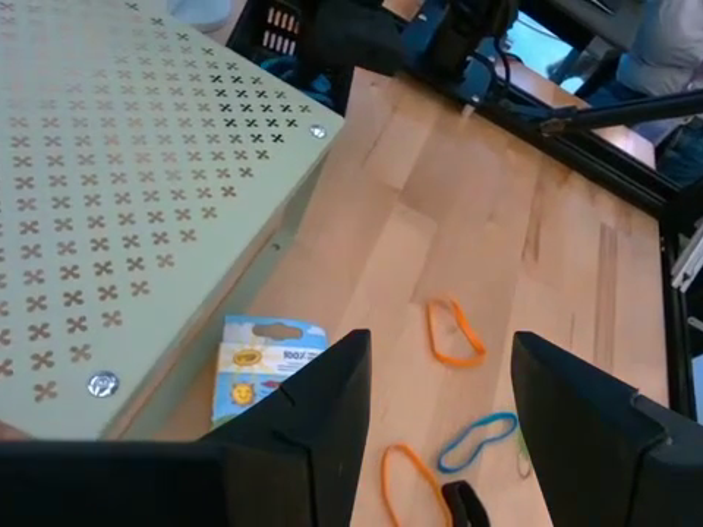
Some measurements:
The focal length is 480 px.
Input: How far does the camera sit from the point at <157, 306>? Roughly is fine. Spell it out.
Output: one hundred ninety-seven millimetres
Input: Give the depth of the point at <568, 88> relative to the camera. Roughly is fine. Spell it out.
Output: one thousand two hundred sixty-two millimetres
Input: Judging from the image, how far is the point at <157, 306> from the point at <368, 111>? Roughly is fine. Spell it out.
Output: three hundred seventy-eight millimetres
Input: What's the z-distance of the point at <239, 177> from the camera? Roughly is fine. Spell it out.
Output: two hundred forty-three millimetres
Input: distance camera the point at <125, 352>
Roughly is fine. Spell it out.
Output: one hundred eighty-four millimetres
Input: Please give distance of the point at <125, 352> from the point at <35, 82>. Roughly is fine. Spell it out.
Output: one hundred forty-three millimetres
